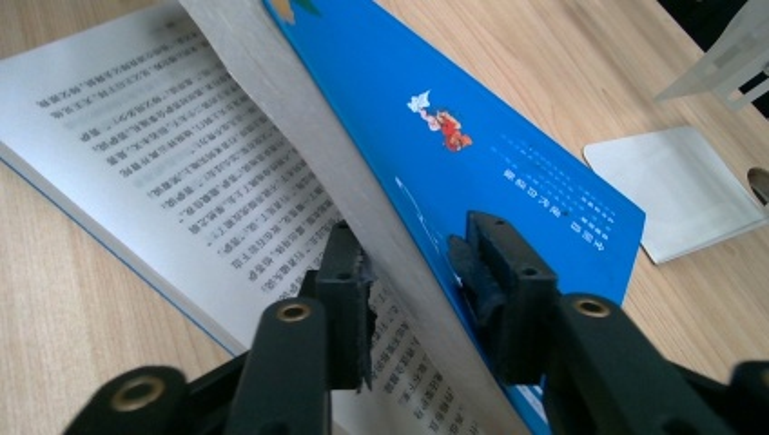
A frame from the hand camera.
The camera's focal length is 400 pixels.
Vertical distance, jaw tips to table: 6 cm
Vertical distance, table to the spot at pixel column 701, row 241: 0 cm
